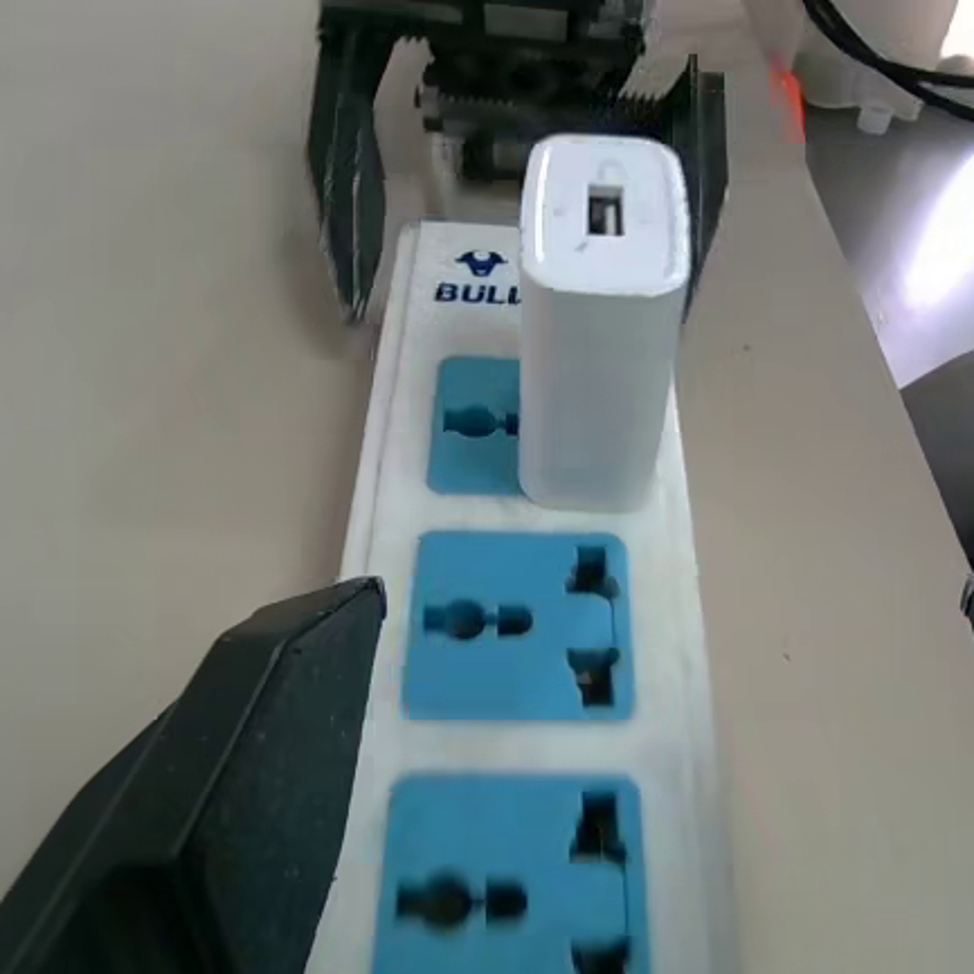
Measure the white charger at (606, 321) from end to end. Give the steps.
Real span: about 6.1 cm
Endpoints: (606, 136), (606, 507)
Span in pixels = 507 - 136 = 371 px
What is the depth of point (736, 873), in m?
0.15
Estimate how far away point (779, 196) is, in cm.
28.4
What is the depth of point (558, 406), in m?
0.14
